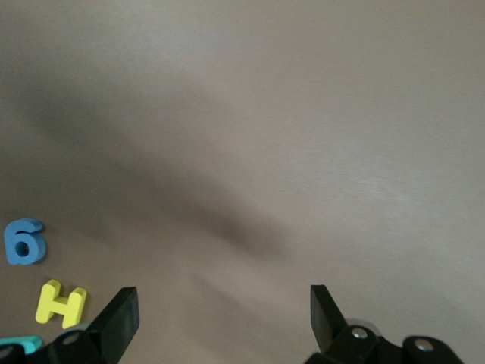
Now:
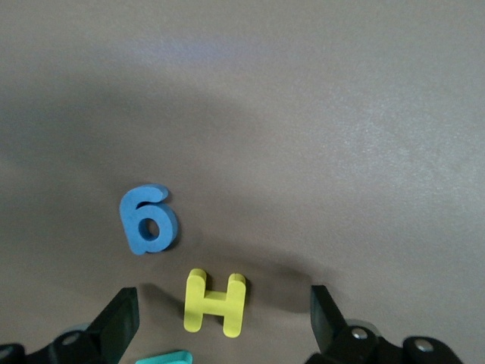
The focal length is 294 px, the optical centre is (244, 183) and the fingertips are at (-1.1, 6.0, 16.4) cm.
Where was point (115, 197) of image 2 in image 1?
[2, 224]
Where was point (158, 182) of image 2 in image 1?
[36, 218]
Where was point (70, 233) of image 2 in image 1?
out of view
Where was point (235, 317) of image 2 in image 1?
[71, 317]
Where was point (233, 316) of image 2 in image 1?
[70, 316]
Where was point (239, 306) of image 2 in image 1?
[75, 310]
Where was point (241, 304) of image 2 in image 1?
[76, 309]
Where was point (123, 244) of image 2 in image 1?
[3, 256]
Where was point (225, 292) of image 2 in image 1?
[67, 299]
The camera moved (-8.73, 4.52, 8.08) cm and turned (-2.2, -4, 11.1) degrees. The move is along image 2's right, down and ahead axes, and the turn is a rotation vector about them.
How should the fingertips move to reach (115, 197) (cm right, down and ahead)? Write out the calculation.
In image 1: (2, 224)
Lens distortion: small
With the camera's turn undone = (2, 224) rotated by (2.2, 4, -11.1) degrees = (46, 252)
Parallax in x = 46 - 115 = -69 px
Pixels from centre = 46 - 244 = -198 px
Depth = (focal length · move right - pixels from centre · move ahead) / parallax = (294 · (-8.73) - (-198) · 8.08) / (-69) = (-2566.62 - (-1599.84)) / (-69) = -966.78 / (-69) = 14.0 cm
Right of the camera = (x - centre x) · depth / focal length = (115 - 244) · 14.0 / 294 = -6.1 cm
Down from the camera = (y - centre y) · depth / focal length = (197 - 183) · 14.0 / 294 = 0.7 cm
From the fingertips = (right, down, depth) - fingertips = (-6.1, 0.7, 14.0) - (-1.1, 6.0, 16.4) = (-5.0, -5.3, -2.4) cm
Is that point where the fingertips would close? no
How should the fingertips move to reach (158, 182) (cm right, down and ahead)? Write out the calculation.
In image 1: (36, 218)
Lens distortion: small
With the camera's turn undone = (36, 218) rotated by (2.2, 4, -11.1) degrees = (75, 241)
Parallax in x = 75 - 158 = -83 px
Pixels from centre = 75 - 244 = -169 px
Depth = (focal length · move right - pixels from centre · move ahead) / parallax = (294 · (-8.73) - (-169) · 8.08) / (-83) = (-2566.62 - (-1365.52)) / (-83) = -1201.1 / (-83) = 14.5 cm
Right of the camera = (x - centre x) · depth / focal length = (158 - 244) · 14.5 / 294 = -4.2 cm
Down from the camera = (y - centre y) · depth / focal length = (182 - 183) · 14.5 / 294 = 0.0 cm
From the fingertips = (right, down, depth) - fingertips = (-4.2, 0.0, 14.5) - (-1.1, 6.0, 16.4) = (-3.1, -6.0, -1.9) cm
Is that point where the fingertips would close? no
